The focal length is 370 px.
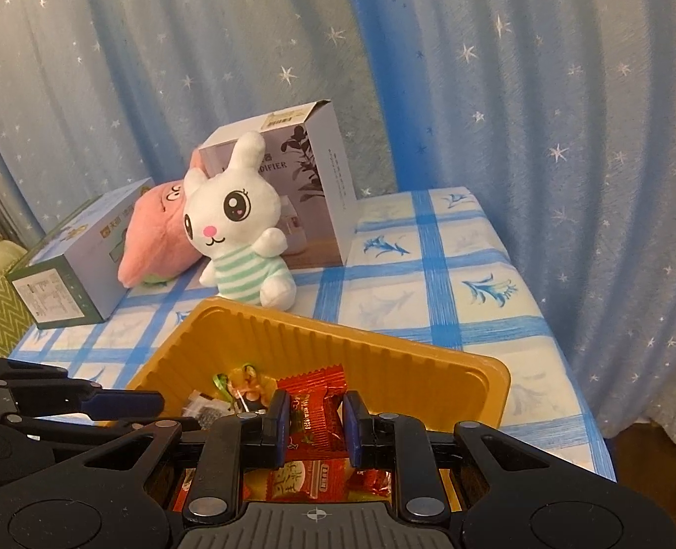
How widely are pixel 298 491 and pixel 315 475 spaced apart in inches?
0.58

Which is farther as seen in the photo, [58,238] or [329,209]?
[58,238]

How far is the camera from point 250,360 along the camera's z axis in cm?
33.1

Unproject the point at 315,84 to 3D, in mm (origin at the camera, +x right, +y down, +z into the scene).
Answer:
(-29, -283, 500)

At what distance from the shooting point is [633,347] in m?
0.610

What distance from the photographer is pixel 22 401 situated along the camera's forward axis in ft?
0.425

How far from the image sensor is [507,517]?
0.159 ft

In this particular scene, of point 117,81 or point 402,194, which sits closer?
point 402,194

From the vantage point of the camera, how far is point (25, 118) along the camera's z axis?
30.34 inches

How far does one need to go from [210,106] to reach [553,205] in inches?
24.99

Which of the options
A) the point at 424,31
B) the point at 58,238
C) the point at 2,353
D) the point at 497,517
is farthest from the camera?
the point at 2,353

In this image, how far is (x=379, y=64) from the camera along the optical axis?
1.643 ft

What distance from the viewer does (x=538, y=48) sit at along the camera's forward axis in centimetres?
38.4

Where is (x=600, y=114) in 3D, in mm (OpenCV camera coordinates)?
(370, -234, 389)

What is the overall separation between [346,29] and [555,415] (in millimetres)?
534

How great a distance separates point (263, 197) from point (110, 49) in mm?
648

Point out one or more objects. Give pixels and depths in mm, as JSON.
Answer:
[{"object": "red packet", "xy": [317, 404], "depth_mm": 134}]

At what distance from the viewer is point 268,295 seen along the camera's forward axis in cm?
35.5
